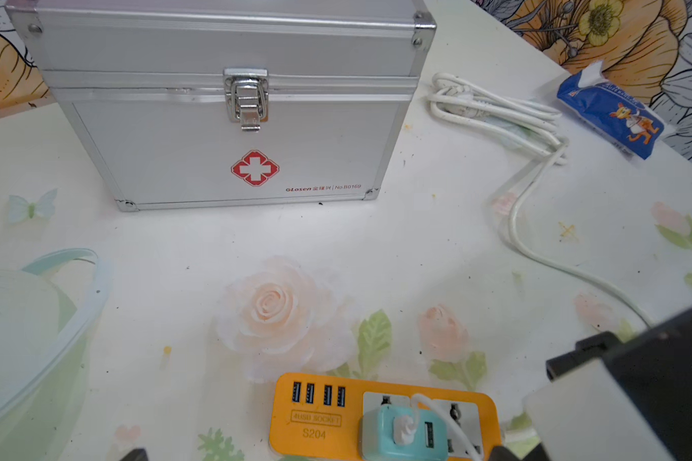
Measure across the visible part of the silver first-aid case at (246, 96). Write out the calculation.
True span ≈ 24.8 cm
Edges: (54, 96), (412, 96)
Span in the image = 412 - 54 = 358 px
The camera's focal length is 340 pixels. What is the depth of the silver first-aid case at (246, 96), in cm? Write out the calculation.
Depth = focal length * true span / span in the image = 340 * 24.8 / 358 = 23.6 cm
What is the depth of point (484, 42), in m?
0.541
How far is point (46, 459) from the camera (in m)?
0.230
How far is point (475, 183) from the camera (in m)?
0.396
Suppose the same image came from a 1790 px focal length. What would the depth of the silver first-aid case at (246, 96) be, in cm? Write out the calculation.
Depth = focal length * true span / span in the image = 1790 * 24.8 / 358 = 124.0 cm
